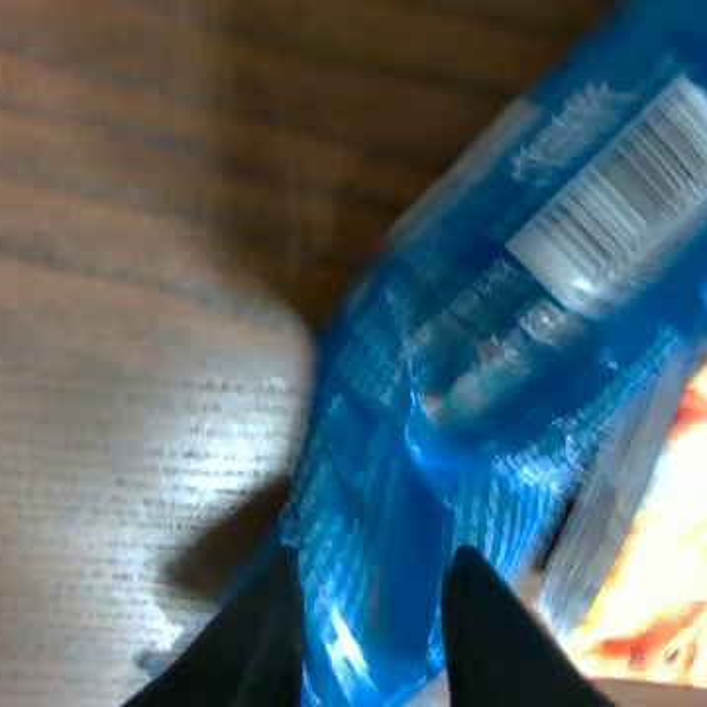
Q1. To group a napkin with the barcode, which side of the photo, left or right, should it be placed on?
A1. Right.

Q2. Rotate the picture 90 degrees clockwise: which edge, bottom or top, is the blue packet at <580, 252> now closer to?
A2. Bottom.

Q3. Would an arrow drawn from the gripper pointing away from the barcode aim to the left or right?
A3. Left.

